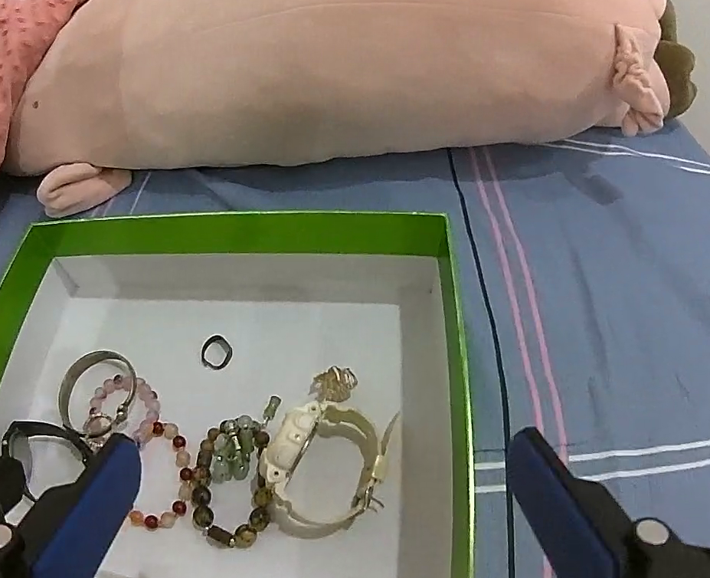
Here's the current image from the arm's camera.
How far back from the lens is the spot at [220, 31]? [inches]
Looks like 12.2 inches.
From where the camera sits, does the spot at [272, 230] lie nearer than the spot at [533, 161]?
Yes.
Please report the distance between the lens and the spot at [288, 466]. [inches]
It's about 8.3 inches away.
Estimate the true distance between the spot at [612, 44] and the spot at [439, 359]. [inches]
Roughly 11.4 inches.
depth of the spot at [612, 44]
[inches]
I'd estimate 12.0 inches.
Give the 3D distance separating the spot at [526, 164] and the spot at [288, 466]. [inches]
Around 13.2 inches, point to point.
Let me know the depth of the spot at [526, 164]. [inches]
The spot at [526, 164] sits about 15.9 inches away.
